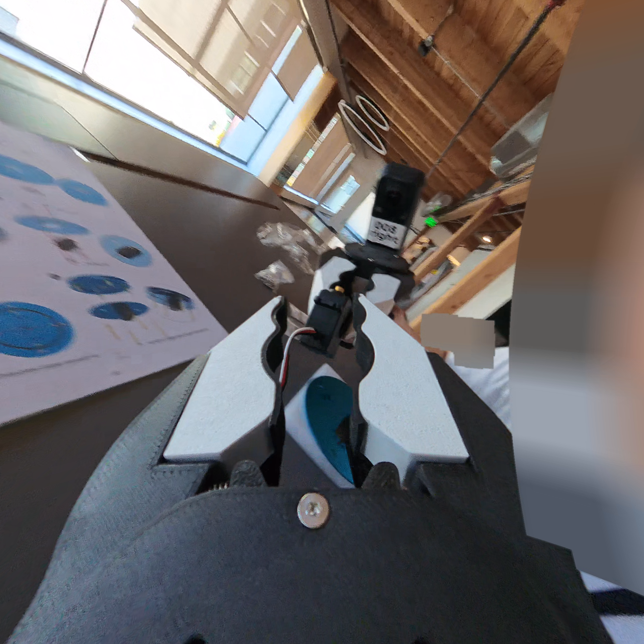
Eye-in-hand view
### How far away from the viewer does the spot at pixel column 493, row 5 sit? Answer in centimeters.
256.2 cm

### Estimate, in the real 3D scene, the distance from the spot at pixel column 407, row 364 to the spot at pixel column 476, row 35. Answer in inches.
180.0 in

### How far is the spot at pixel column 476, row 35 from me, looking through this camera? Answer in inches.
116.4 in

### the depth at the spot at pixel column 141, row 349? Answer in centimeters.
18.6 cm

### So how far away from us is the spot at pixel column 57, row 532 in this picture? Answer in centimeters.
10.6 cm

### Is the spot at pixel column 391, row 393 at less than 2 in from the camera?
No

